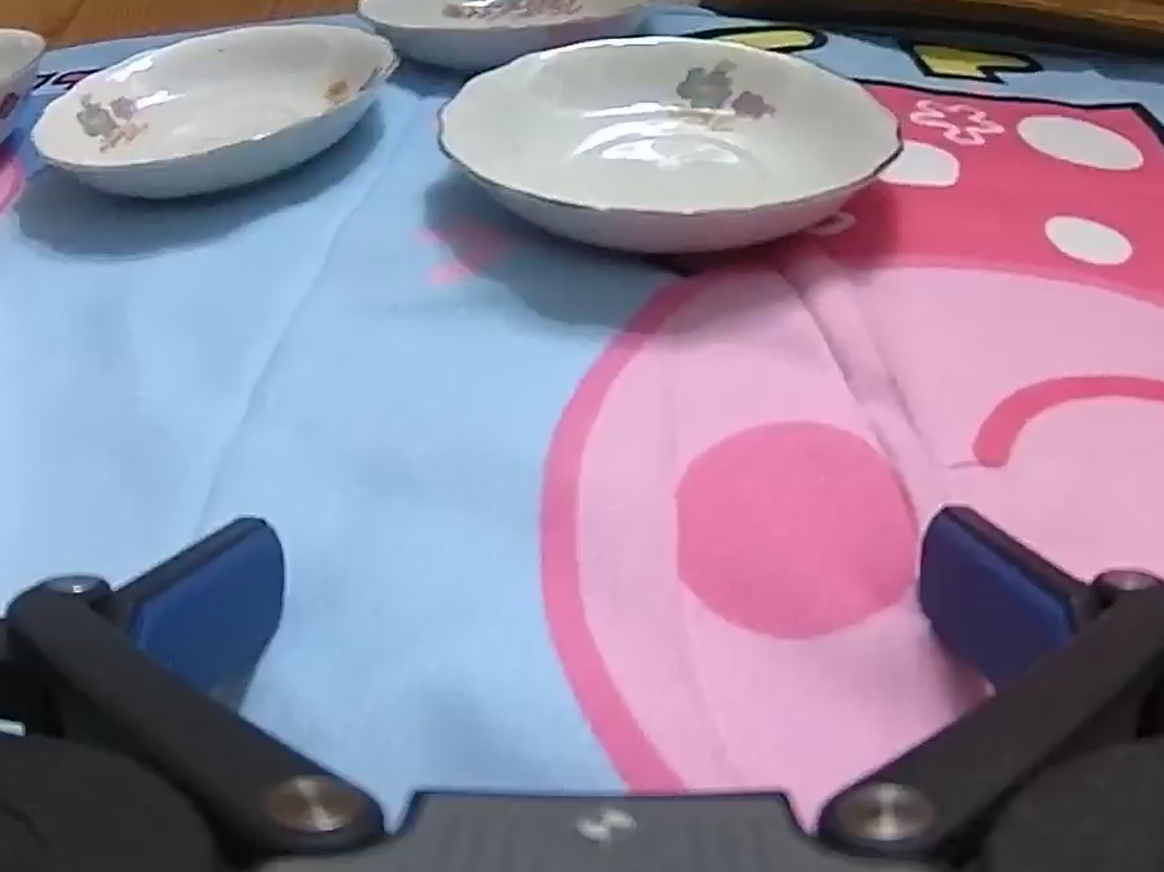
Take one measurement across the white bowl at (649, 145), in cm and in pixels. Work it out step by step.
Actual span ≈ 11.3 cm
Opposite edges: (443, 145), (900, 145)
Span in pixels = 900 - 443 = 457 px
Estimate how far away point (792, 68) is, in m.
0.281
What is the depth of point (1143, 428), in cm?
17.0
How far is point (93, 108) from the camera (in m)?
0.291
